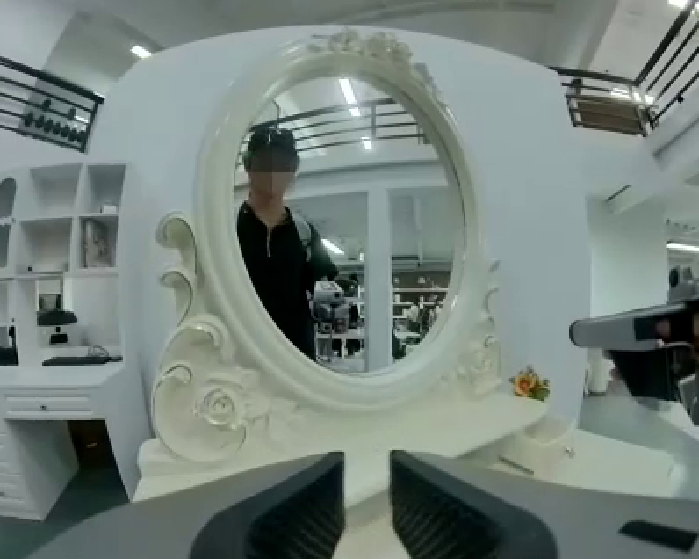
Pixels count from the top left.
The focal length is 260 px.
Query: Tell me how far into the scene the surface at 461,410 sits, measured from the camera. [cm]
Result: 47.4 cm
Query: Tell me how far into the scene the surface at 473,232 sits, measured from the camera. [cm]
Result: 54.1 cm
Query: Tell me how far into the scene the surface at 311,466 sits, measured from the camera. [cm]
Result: 8.4 cm
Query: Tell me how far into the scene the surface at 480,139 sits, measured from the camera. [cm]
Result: 85.3 cm
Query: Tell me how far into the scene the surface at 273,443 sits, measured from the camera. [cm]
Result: 31.8 cm
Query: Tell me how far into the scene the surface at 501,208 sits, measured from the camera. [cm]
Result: 81.8 cm
